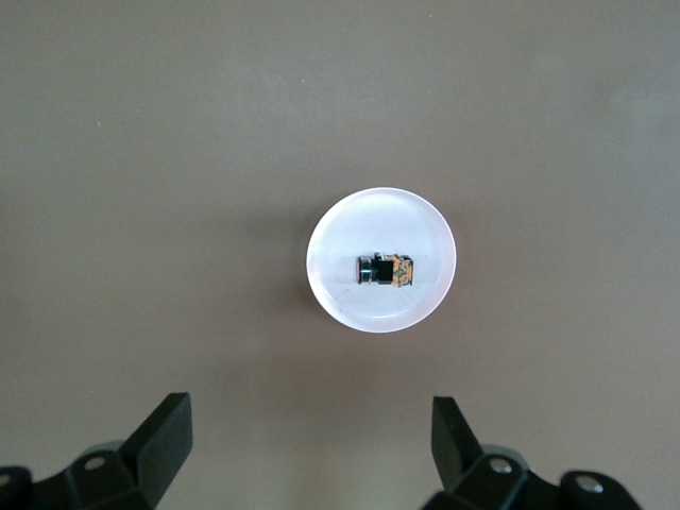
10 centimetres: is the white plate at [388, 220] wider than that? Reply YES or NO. YES
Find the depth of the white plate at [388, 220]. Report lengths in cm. 50.9 centimetres
